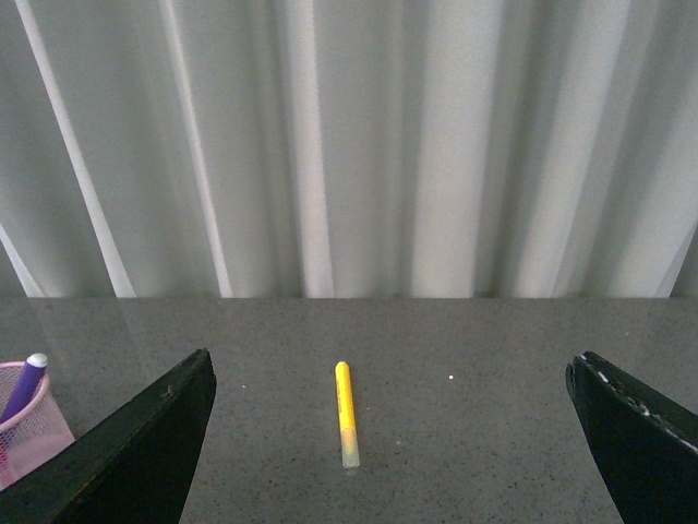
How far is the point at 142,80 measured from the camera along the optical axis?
0.55 metres

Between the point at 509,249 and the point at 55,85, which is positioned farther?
the point at 509,249

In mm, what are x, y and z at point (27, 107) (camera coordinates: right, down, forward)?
(-410, -204, 548)

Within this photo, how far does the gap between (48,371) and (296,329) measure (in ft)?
1.00

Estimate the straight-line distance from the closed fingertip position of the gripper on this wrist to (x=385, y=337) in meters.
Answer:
0.48

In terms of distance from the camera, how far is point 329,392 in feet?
1.59

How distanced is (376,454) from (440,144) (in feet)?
1.20

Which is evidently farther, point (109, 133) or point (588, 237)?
point (588, 237)

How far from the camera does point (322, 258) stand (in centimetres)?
62.7

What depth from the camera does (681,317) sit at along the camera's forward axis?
599 mm

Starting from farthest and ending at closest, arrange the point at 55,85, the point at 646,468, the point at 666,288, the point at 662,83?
1. the point at 666,288
2. the point at 662,83
3. the point at 55,85
4. the point at 646,468

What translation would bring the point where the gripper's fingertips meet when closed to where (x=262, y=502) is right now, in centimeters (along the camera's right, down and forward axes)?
(-8.3, 18.0, 27.1)

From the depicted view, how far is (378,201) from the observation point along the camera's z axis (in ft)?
2.04

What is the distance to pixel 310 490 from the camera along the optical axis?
38.1 centimetres

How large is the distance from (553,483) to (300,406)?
0.828 feet

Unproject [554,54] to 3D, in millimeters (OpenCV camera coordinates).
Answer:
(239, -249, 503)

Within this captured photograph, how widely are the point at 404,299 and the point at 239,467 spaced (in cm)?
33.8

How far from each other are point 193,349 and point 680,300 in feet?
2.27

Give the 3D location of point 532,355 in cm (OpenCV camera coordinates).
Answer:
(22.5, 10.8, 53.3)

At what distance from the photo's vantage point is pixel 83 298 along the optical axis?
0.66 metres

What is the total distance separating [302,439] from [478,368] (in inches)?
8.75

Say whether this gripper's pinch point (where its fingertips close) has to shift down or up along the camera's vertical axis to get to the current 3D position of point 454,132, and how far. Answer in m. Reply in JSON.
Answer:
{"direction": "up", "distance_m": 0.185}

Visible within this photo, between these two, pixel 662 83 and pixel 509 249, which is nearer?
pixel 662 83

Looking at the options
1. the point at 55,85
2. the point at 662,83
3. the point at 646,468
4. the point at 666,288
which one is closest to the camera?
the point at 646,468

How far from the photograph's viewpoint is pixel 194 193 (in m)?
0.58

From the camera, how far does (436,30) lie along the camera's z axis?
477 mm

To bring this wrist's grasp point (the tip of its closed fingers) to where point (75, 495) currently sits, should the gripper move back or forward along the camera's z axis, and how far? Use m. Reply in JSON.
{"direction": "back", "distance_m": 0.041}
